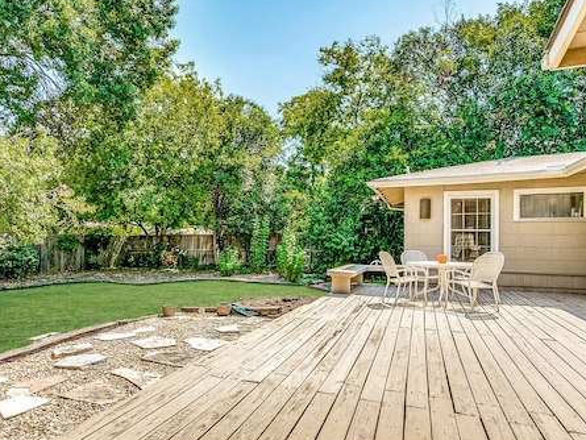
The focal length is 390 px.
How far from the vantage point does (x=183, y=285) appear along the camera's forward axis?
9.55 meters

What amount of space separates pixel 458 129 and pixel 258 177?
711 centimetres

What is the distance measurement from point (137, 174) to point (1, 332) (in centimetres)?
814

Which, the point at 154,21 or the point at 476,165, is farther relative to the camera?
the point at 154,21

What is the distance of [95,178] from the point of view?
12.0 m

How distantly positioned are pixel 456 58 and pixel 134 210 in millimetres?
12912

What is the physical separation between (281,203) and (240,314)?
8.58 m

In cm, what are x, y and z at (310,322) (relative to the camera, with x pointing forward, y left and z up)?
(492, -20, -129)

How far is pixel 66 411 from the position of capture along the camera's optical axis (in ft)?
8.52

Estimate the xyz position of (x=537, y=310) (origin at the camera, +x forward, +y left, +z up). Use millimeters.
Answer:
(5771, -3429, -1281)

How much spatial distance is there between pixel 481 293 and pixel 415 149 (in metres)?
6.54

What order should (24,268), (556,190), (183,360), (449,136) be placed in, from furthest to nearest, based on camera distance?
1. (449,136)
2. (24,268)
3. (556,190)
4. (183,360)

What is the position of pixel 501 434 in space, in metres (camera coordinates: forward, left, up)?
(2.15, -1.10, -1.14)

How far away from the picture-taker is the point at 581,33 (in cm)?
317

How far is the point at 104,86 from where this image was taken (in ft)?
34.3

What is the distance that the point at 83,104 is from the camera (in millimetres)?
10583

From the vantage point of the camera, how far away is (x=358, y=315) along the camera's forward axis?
5.38 metres

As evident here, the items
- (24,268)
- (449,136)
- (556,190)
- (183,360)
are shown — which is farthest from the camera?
(449,136)

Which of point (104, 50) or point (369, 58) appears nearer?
point (104, 50)

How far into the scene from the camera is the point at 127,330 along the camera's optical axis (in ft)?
15.8

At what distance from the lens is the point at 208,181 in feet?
45.1

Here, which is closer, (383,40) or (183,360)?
(183,360)

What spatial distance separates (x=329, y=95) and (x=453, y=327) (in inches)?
513
